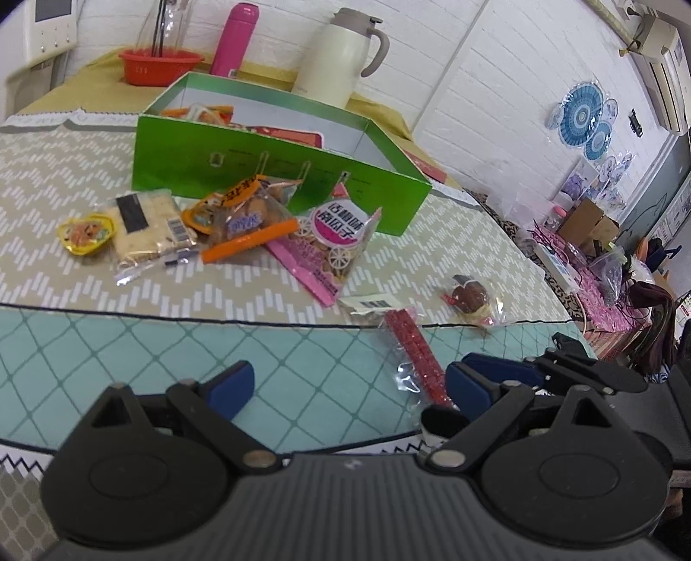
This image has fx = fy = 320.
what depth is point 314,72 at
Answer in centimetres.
About 56.9 centimetres.
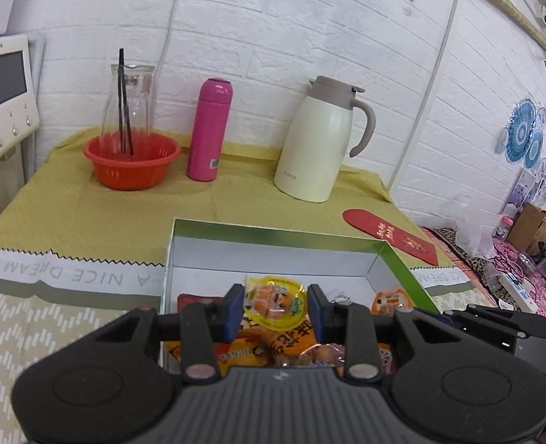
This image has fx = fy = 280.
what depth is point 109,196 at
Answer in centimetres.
About 39.8 centimetres.
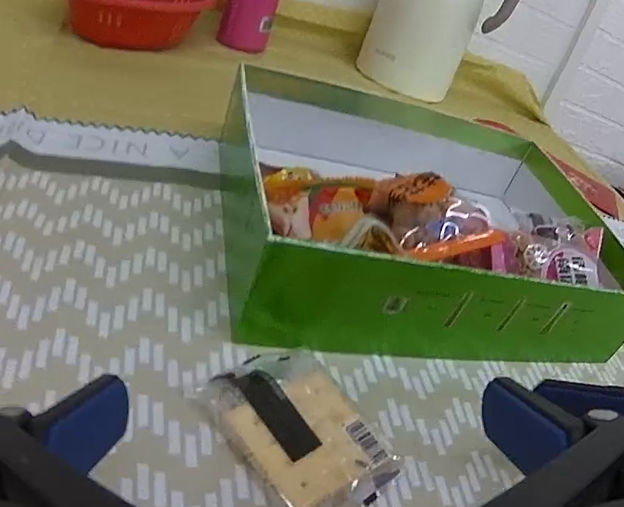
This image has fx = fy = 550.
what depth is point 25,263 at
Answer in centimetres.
About 26.3 centimetres.
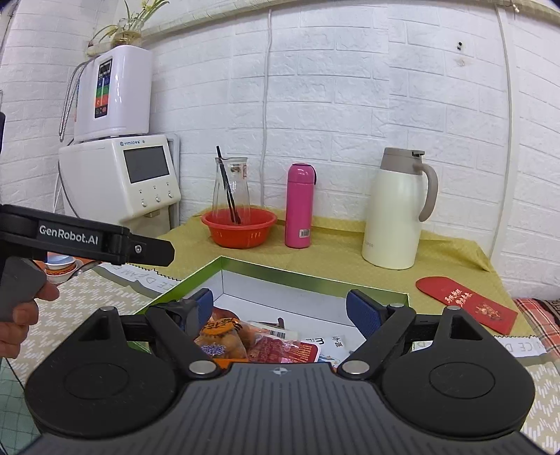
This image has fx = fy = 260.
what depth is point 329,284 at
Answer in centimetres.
About 33.8 centimetres.
